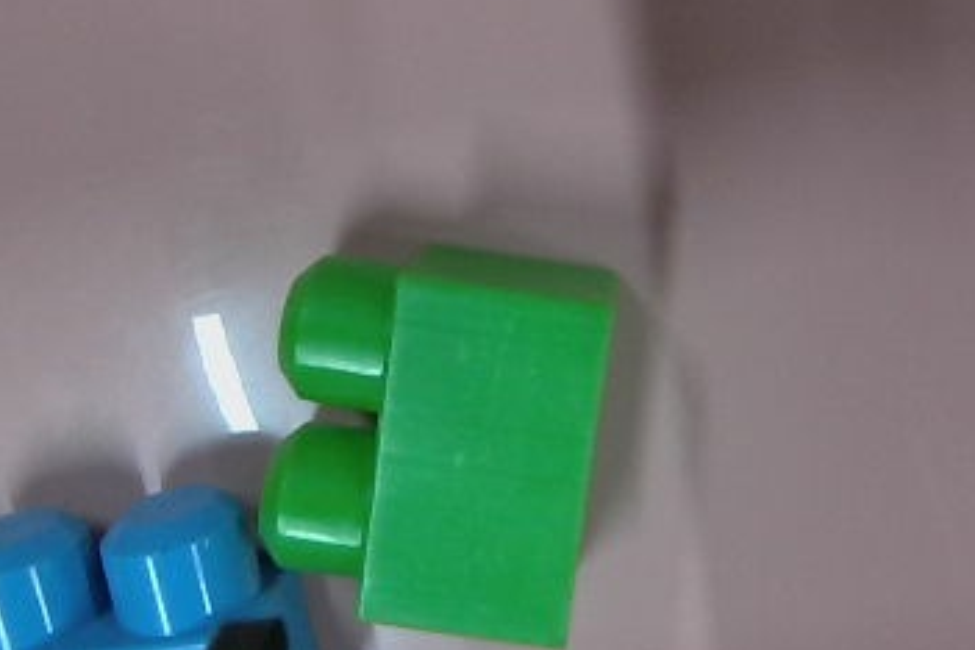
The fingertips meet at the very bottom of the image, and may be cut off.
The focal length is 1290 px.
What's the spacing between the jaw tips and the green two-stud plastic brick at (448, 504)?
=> 7 centimetres
